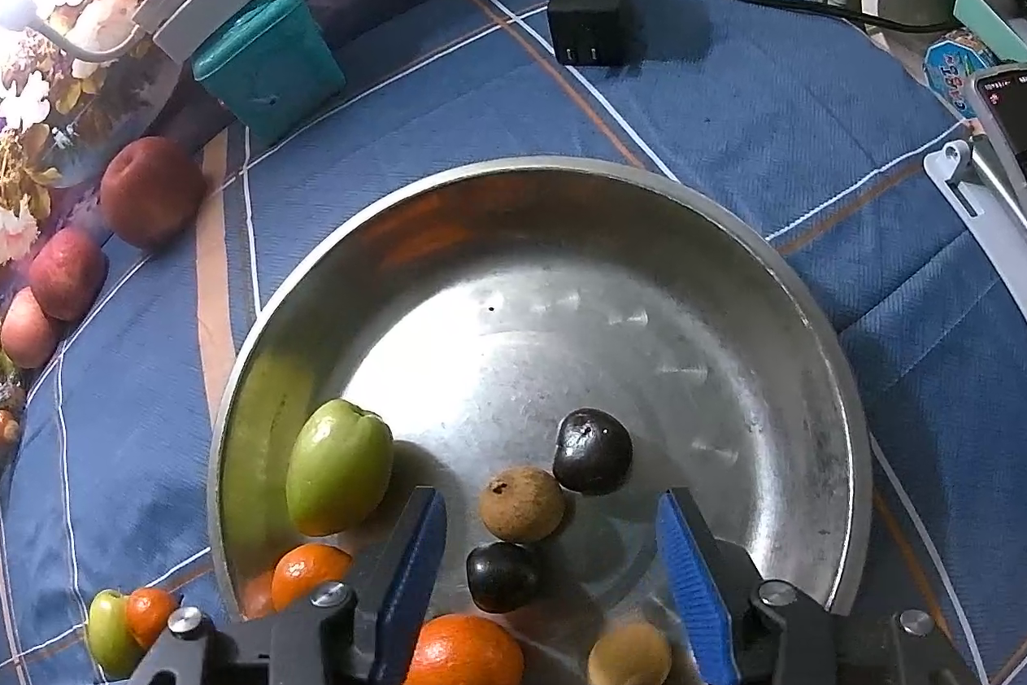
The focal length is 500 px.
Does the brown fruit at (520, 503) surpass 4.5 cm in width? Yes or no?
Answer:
no
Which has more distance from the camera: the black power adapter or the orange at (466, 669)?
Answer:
black power adapter
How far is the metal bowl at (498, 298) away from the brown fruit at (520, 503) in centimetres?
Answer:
8.6
